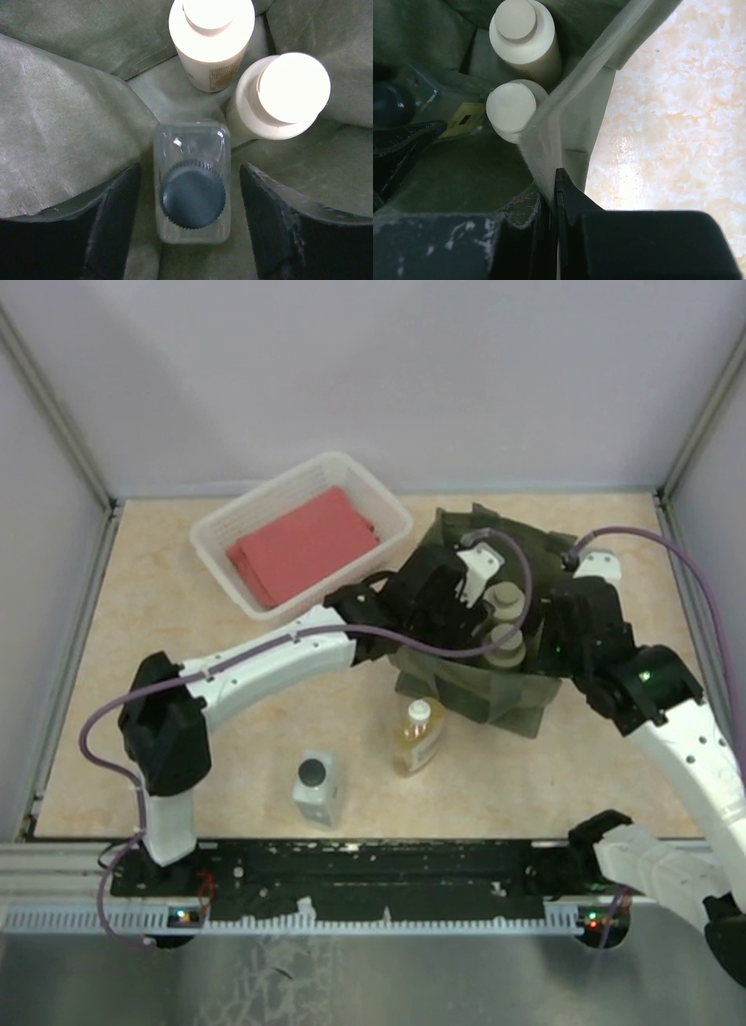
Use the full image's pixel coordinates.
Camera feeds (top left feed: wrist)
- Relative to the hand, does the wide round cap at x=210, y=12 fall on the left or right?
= right
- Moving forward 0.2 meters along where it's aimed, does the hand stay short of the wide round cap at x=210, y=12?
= nope
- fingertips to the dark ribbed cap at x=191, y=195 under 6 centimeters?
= yep
